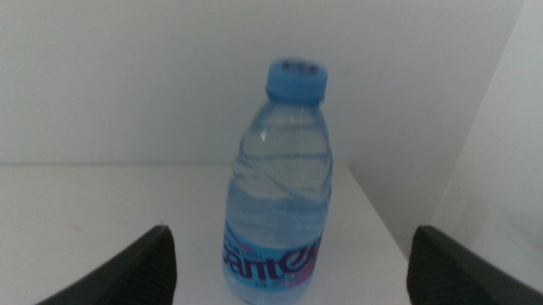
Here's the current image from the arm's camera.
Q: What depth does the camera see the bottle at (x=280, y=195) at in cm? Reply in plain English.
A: The depth of the bottle at (x=280, y=195) is 20.0 centimeters.
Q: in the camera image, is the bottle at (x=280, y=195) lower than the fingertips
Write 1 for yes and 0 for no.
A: 0.
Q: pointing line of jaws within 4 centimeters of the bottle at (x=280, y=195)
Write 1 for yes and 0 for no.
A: 1
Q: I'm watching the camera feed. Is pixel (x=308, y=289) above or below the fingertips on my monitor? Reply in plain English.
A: Pixel (x=308, y=289) appears below the fingertips in the photo.
